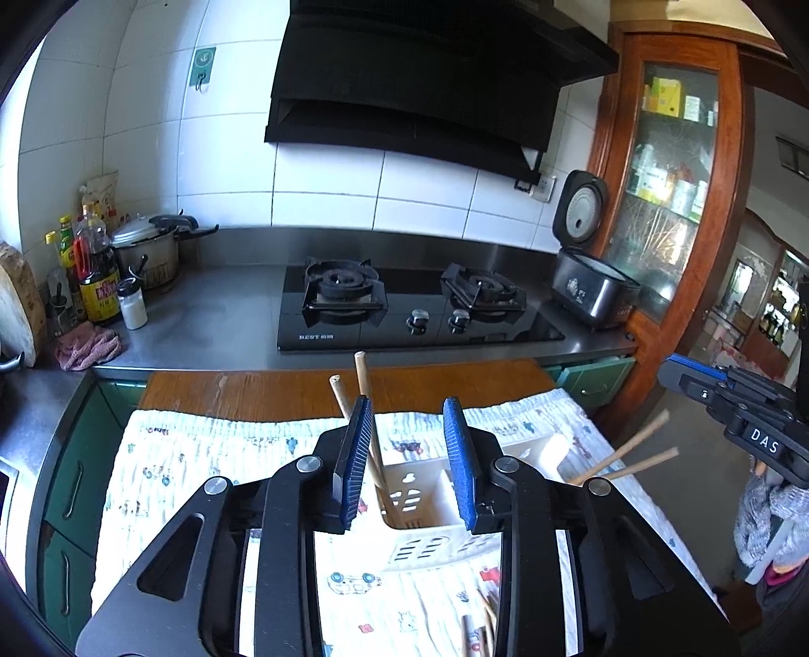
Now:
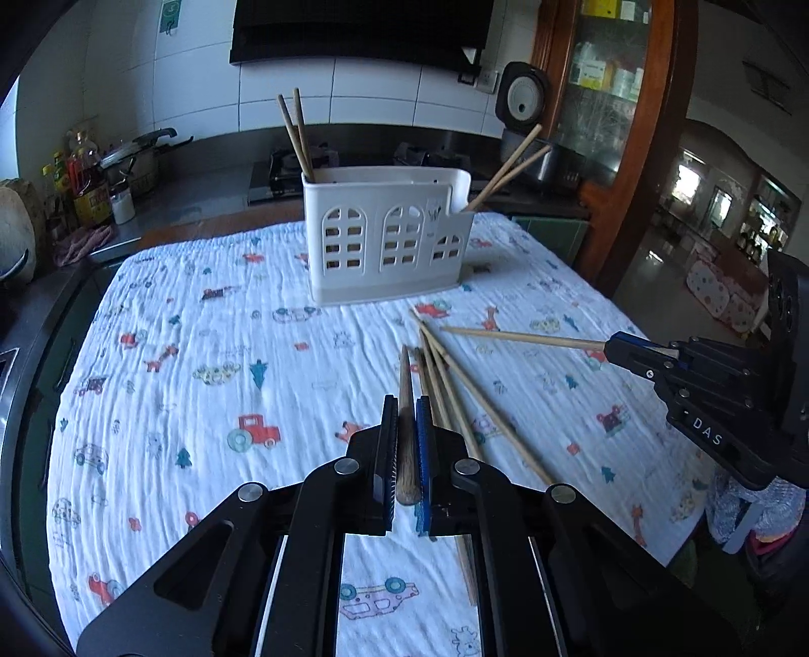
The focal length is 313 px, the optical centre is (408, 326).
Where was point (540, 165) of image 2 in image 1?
[595, 299]
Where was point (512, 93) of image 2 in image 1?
[571, 208]
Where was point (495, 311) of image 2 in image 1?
hidden
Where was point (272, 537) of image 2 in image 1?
on the gripper
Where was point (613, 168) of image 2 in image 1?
[666, 297]
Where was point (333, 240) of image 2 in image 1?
[406, 550]
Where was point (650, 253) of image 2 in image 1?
hidden
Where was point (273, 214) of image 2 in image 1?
[309, 389]
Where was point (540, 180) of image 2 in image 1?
[593, 316]
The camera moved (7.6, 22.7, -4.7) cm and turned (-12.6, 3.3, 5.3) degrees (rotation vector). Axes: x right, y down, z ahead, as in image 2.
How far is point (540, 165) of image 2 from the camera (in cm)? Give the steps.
Same point in image 1: (595, 299)
Lens distortion: too large to triangulate
Depth ≈ 90.8 cm
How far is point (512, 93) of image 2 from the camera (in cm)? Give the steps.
Same point in image 1: (571, 208)
Lens distortion: too large to triangulate
Depth ≈ 90.2 cm
